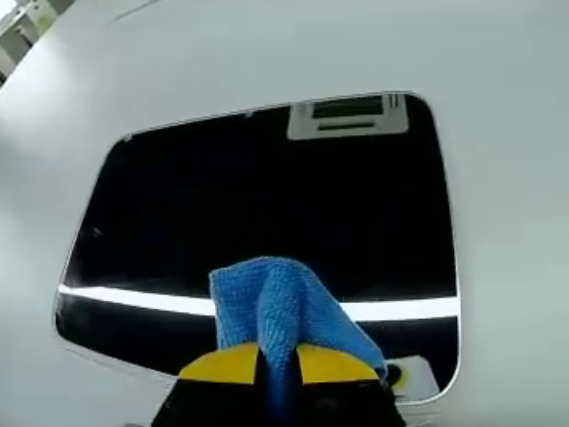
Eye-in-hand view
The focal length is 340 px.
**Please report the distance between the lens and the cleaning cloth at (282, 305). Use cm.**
11.0

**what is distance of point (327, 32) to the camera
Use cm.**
23.6

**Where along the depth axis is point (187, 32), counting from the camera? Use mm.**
309

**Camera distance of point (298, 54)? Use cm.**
23.0

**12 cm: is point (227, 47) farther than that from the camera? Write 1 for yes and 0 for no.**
1

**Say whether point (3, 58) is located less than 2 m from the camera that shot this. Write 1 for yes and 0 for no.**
0

